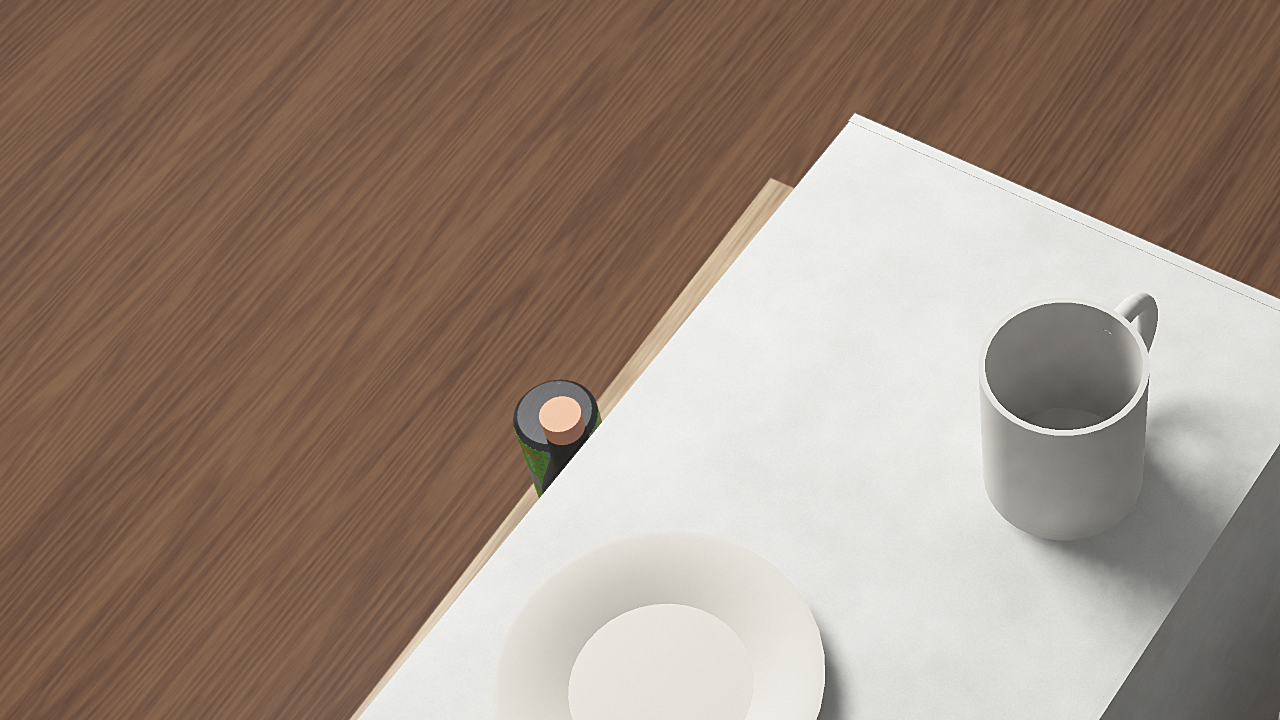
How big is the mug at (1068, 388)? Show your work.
Physical span ≈ 11.9 cm
Opposite edges: (1068, 297), (1068, 539)
Apparent span = 539 - 297 = 242 px
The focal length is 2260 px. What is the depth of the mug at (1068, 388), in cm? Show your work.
Distance from the camera = focal length × physical span / apparent span = 2260 × 11.9 / 242 = 111.1 cm
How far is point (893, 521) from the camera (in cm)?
111.7
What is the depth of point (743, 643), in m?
1.086
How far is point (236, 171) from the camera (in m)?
3.017
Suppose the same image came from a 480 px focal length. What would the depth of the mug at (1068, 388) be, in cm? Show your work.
Distance from the camera = focal length × physical span / apparent span = 480 × 11.9 / 242 = 23.6 cm
